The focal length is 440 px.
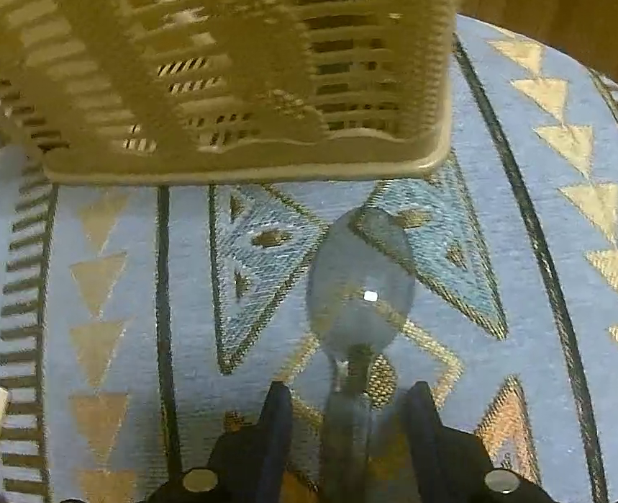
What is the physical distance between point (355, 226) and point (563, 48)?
0.35 metres

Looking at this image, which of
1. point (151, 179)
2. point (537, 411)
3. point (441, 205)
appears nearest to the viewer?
point (537, 411)

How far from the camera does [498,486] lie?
0.07m

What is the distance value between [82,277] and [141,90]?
0.263ft

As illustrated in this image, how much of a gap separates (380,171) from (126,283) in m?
0.10

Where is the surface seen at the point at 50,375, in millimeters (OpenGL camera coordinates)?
(-102, -45, -147)

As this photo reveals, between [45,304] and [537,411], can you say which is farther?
[45,304]

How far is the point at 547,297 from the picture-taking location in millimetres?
127

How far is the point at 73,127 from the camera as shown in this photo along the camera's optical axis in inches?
5.64

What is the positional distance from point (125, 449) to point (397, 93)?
0.465ft

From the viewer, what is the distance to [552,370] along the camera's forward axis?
11.7cm

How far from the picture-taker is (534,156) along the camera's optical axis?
0.15 metres

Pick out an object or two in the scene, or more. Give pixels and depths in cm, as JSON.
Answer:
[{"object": "spoon", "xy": [360, 290], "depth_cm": 13.8}]

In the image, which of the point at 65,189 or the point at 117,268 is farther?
the point at 65,189

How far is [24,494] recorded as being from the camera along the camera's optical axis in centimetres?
12.9

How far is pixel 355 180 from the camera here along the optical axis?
0.506 feet

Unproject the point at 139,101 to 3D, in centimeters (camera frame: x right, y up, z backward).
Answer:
(-5.4, 4.8, -12.7)

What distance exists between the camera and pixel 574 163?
14.3cm
